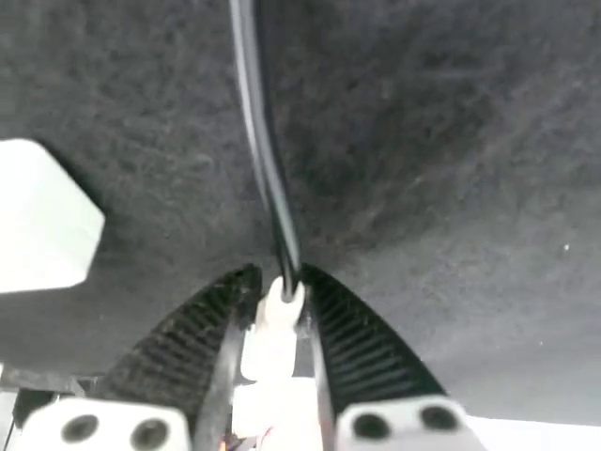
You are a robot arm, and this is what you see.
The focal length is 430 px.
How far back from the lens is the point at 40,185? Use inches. 3.5 in
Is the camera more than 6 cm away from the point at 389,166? Yes
